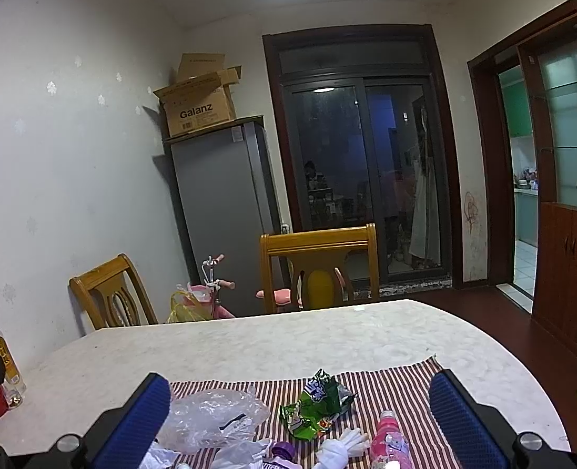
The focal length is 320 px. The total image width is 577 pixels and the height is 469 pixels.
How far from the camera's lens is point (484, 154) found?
245.9 cm

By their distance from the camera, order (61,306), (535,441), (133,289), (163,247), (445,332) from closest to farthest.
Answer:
(535,441) → (445,332) → (61,306) → (133,289) → (163,247)

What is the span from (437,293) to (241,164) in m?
2.032

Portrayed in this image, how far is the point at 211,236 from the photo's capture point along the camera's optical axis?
2087 millimetres

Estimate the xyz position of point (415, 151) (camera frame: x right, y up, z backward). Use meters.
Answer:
(1.166, 0.809, -2.783)

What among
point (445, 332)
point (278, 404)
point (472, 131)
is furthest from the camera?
point (472, 131)

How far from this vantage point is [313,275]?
1097mm

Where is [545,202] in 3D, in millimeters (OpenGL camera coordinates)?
(1775, 306, -1725)

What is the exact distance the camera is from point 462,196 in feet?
8.513

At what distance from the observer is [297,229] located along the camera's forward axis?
9.146 ft

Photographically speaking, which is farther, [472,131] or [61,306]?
[472,131]

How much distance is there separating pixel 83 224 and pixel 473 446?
4.804ft

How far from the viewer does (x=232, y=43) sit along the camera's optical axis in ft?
8.227

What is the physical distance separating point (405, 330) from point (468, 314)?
191.0 cm

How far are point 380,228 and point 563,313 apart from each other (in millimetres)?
1772

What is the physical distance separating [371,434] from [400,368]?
0.178 meters

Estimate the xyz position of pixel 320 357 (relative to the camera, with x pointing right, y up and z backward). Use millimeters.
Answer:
(67, -258, -645)

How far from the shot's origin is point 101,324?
108.1 cm

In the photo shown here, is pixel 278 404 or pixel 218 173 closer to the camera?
pixel 278 404

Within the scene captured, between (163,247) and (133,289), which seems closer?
(133,289)

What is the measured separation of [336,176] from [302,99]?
2.526 feet

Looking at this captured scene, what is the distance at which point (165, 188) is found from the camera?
2044 millimetres

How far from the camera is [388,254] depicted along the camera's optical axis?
301.8cm
